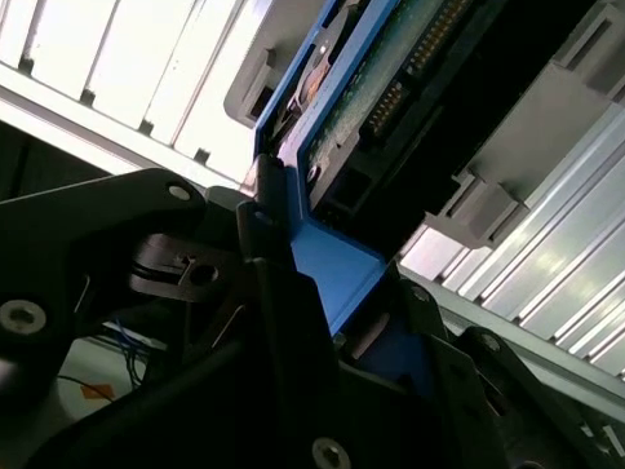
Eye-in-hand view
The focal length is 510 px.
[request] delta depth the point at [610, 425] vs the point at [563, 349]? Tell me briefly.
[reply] About 1280 mm.
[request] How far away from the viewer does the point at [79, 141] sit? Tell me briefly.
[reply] Looks like 325 mm.
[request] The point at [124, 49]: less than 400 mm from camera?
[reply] Yes
